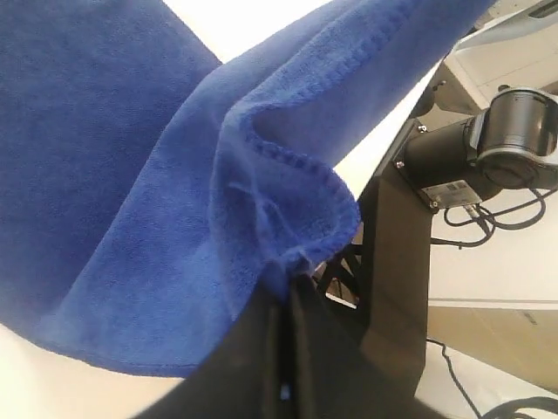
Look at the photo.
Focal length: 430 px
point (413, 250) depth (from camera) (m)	0.521
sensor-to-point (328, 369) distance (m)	0.072
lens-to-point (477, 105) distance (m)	1.276
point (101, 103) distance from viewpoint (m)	0.348
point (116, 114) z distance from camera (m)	0.354
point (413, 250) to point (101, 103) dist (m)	0.380
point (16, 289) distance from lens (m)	0.299
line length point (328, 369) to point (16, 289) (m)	0.297
